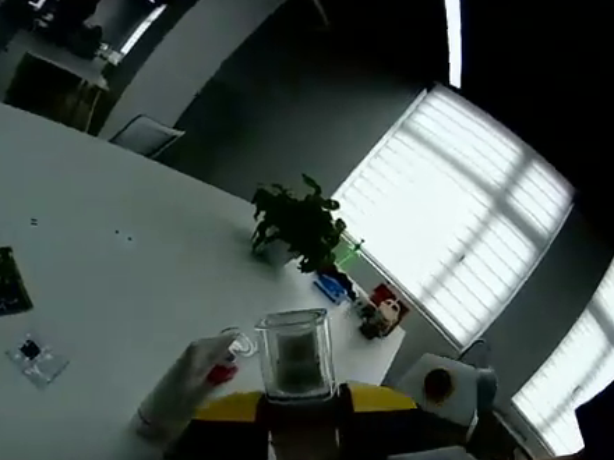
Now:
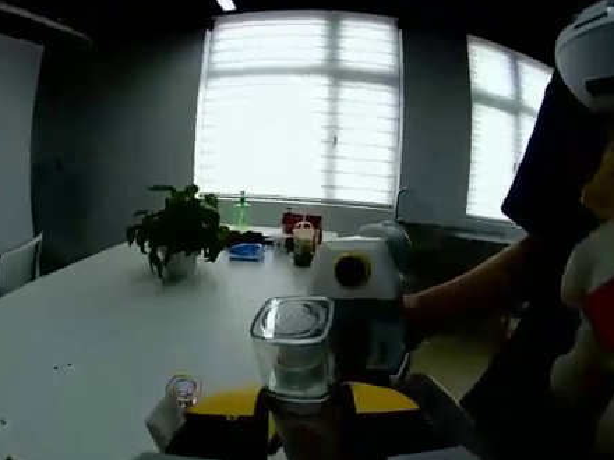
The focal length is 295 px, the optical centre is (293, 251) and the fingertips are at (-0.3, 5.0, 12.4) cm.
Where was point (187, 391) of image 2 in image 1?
[240, 348]
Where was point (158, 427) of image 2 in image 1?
[196, 353]
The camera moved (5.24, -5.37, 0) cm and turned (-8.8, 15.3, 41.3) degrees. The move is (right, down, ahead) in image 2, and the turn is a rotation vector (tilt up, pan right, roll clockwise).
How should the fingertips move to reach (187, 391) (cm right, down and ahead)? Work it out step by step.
In image 1: (240, 348)
Lens distortion: too large to triangulate
Estimated depth ≈ 28.6 cm
Right of the camera ≈ -11.7 cm
Down from the camera ≈ 15.5 cm
From the fingertips = (right, down, depth) - fingertips = (-11.7, 15.5, 28.6) - (-0.3, 5.0, 12.4) = (-11.4, 10.5, 16.2) cm
If I closed now, would that point be between the fingertips? no
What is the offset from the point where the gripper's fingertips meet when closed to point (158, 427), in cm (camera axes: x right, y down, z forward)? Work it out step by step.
In image 1: (196, 353)
Lens distortion: too large to triangulate
Estimated depth ≈ 22.2 cm
Right of the camera ≈ -12.8 cm
Down from the camera ≈ 16.7 cm
From the fingertips = (right, down, depth) - fingertips = (-12.8, 16.7, 22.2) - (-0.3, 5.0, 12.4) = (-12.5, 11.7, 9.8) cm
If I closed now, would that point be between the fingertips? no
